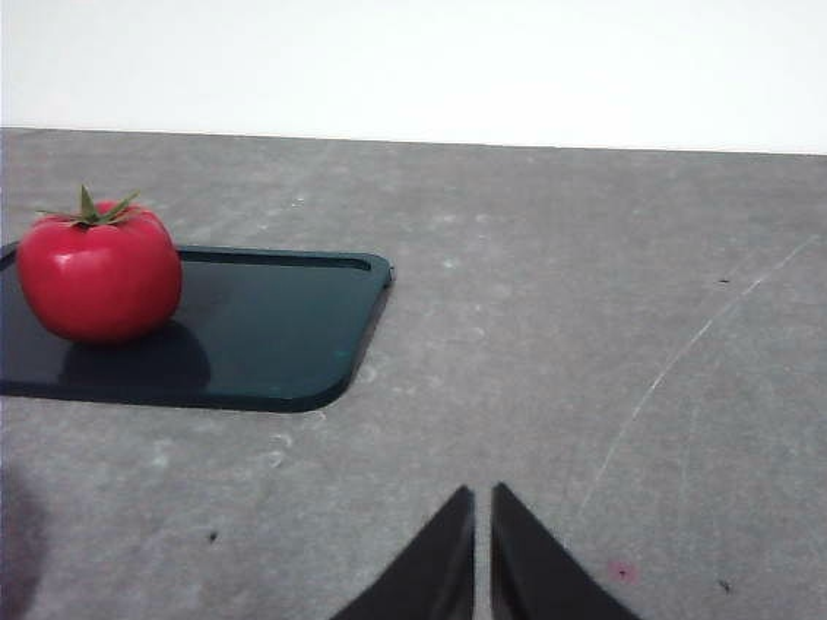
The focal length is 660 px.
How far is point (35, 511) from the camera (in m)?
0.269
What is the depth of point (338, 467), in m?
0.293
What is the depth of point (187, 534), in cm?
26.1
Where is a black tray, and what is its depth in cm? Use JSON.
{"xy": [278, 342], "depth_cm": 36.8}
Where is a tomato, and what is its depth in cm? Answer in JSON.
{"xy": [98, 275], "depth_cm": 32.5}
